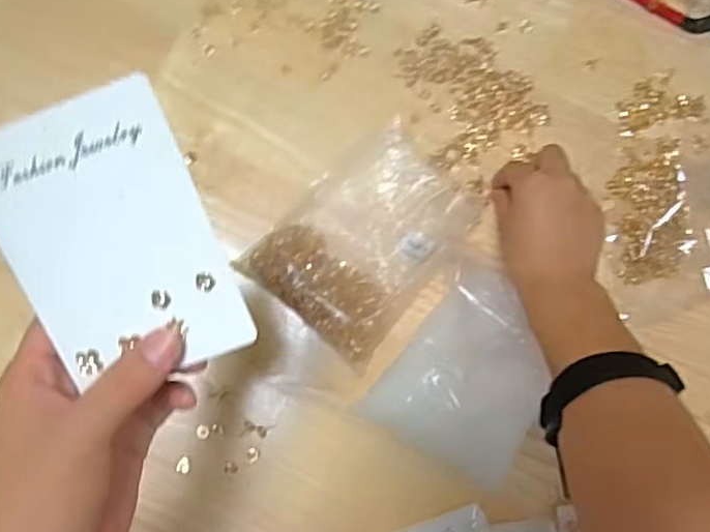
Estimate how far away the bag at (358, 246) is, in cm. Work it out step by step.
Edge pixels: (427, 162), (298, 317)
Real size ≈ 16.1 cm
Size in pixels = √((427 − 298)² + (317 − 162)²) = 202 px
Focal length ≈ 670 px
Depth = focal length × real size ÷ size in pixels = 670 × 16.1 ÷ 202 = 53.4 cm
